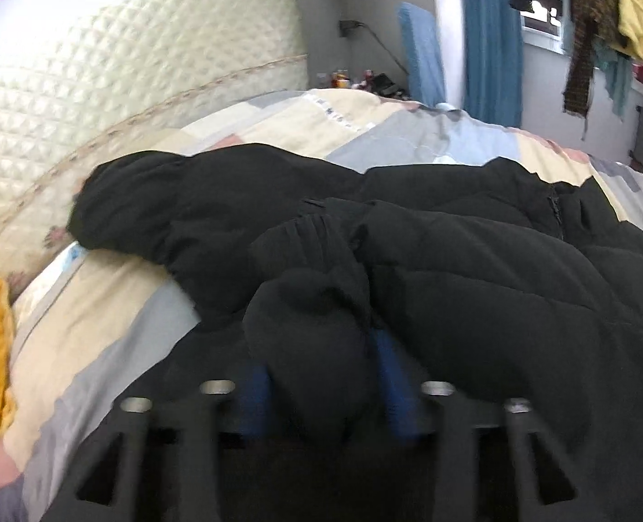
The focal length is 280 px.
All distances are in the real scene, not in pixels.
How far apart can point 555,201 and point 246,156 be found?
0.342m

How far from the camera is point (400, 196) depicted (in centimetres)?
25.9

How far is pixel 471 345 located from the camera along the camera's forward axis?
0.106 meters

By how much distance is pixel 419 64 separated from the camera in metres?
0.672

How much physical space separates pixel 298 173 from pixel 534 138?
24.10 inches

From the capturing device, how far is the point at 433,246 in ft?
0.446

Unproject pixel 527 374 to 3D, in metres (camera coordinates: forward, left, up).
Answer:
(0.088, -0.088, -0.048)

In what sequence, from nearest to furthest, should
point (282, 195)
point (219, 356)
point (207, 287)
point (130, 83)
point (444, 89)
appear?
point (219, 356) < point (207, 287) < point (282, 195) < point (130, 83) < point (444, 89)

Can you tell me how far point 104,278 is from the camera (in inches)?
10.40

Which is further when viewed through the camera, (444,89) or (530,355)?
(444,89)

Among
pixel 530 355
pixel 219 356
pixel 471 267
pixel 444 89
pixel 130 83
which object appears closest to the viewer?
pixel 530 355

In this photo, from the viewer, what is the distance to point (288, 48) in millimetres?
736

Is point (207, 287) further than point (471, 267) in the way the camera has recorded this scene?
Yes

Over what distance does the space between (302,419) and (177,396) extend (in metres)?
0.109

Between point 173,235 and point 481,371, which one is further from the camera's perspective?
point 173,235

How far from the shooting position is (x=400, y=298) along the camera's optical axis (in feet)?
0.421

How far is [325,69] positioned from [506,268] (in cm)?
116.6

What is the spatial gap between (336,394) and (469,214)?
0.210 metres

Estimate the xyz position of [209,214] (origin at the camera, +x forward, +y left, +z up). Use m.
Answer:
(0.210, 0.090, 0.037)

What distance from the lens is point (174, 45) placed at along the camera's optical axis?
465mm

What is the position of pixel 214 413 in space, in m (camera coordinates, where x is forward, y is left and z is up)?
(0.063, 0.029, -0.041)

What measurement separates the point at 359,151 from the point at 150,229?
333 millimetres

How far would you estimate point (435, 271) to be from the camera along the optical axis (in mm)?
129
